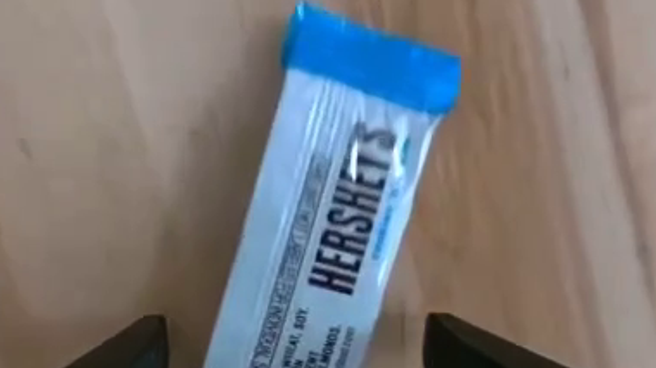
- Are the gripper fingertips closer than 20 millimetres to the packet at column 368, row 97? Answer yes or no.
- no
